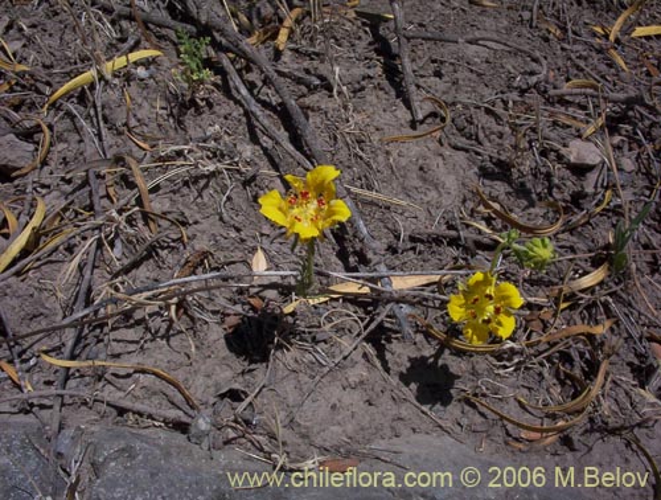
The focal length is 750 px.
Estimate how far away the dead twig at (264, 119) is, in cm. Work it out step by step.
Edges: (217, 52), (308, 169)
Actual size ~ 12.7 cm
Apparent size = sqrt((308 - 217)**2 + (169 - 52)**2) = 148 px
Distance from the camera = focal length * actual size / apparent size = 750 * 12.7 / 148 = 64.4 cm
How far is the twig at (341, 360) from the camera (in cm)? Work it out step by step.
Edges: (391, 303), (290, 414)
Actual size ~ 9.6 cm
Apparent size = sqrt((391 - 290)**2 + (414 - 303)**2) = 150 px
Distance from the camera = focal length * actual size / apparent size = 750 * 9.6 / 150 = 48.0 cm
